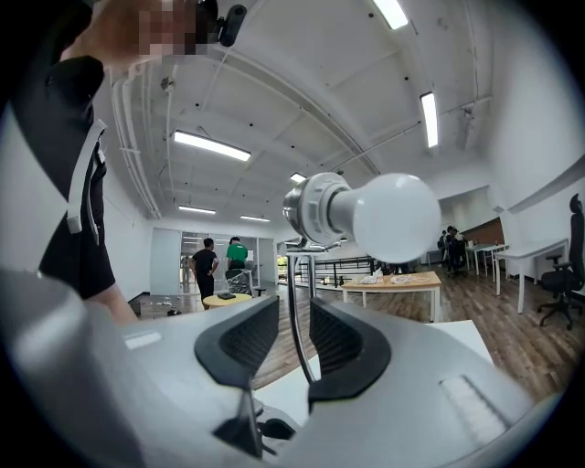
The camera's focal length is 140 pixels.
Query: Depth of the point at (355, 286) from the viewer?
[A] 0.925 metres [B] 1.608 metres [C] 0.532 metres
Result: B
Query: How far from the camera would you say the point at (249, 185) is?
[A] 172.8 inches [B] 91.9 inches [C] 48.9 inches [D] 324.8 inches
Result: A
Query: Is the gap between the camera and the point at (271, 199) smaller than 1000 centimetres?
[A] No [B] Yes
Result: B
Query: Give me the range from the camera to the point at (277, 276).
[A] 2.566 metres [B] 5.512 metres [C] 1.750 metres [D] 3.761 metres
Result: B
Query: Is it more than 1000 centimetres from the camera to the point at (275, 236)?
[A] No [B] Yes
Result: A
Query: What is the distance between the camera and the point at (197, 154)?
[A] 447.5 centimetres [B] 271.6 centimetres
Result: B
